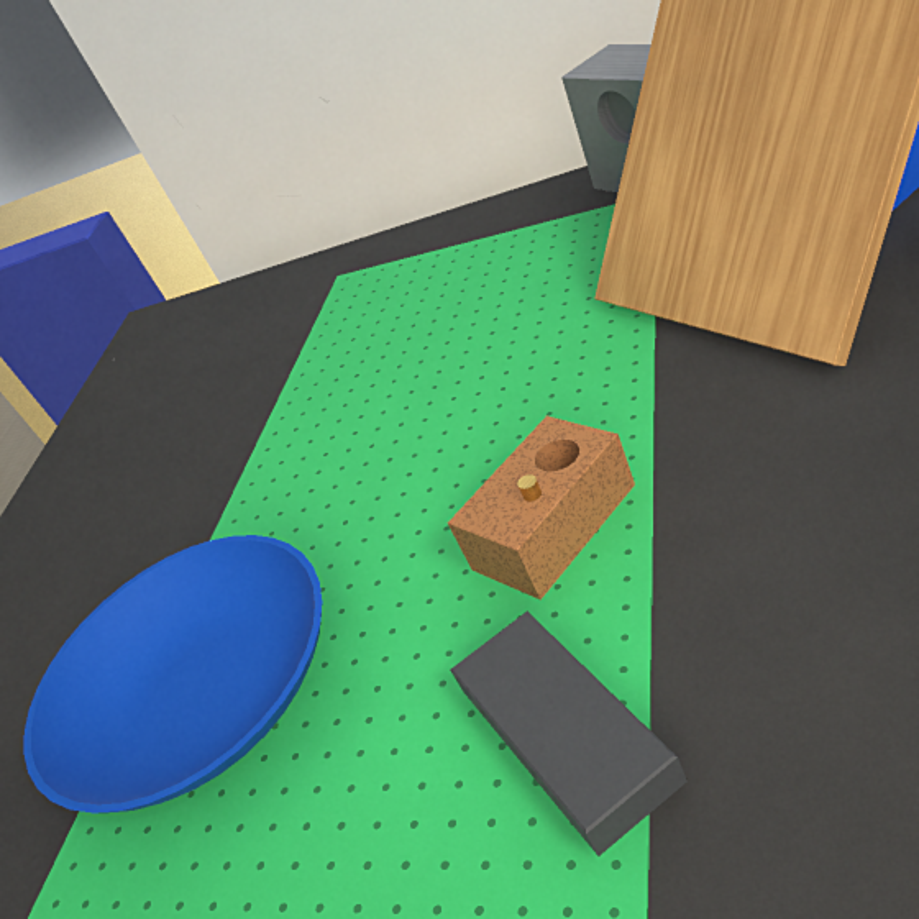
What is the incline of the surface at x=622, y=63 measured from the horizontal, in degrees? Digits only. 0
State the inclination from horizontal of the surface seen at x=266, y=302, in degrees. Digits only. 0
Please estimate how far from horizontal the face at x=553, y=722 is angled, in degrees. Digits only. 0
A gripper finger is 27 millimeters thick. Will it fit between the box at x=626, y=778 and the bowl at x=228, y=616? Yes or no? yes
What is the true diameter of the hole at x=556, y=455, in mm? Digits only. 18
